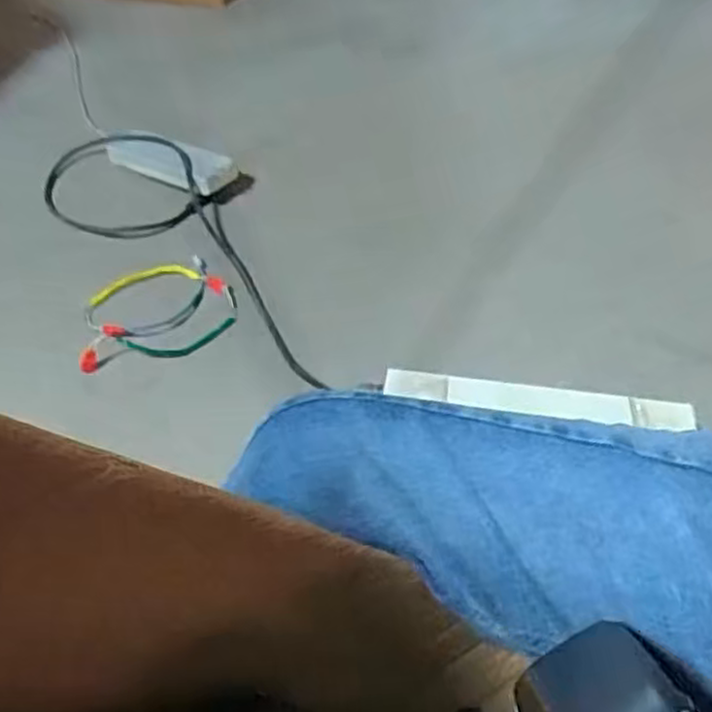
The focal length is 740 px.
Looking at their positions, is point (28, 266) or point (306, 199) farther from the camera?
point (306, 199)

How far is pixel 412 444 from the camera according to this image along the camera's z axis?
1.212 ft

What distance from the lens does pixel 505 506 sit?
13.99 inches

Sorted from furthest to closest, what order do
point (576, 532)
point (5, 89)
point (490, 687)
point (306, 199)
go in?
point (306, 199)
point (5, 89)
point (490, 687)
point (576, 532)

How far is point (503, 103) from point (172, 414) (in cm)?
95.9

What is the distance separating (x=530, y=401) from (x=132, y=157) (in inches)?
28.06

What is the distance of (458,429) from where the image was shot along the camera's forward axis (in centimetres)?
37.7

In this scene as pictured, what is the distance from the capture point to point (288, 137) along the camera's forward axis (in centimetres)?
136.7

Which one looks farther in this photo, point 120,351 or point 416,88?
point 416,88

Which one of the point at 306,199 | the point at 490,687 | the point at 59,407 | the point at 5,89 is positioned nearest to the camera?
the point at 490,687

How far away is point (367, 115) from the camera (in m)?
1.399

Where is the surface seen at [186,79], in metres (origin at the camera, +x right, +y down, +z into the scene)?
(-0.277, -0.450, 1.216)

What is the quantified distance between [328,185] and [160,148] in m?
0.417

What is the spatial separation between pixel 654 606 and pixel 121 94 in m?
1.137

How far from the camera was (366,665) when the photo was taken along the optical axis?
0.446 meters

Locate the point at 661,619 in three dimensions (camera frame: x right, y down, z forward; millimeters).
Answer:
(141, 122, 340)

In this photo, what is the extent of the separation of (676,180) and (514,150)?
54.4 centimetres

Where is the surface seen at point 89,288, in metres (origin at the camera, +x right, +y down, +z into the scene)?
(-0.351, -0.090, 0.985)

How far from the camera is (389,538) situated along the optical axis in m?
0.357

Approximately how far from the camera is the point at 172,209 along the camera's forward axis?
41.97 inches

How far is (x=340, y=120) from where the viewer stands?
1.392m

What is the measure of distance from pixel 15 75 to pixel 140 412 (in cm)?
68.9

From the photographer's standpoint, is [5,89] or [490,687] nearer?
[490,687]
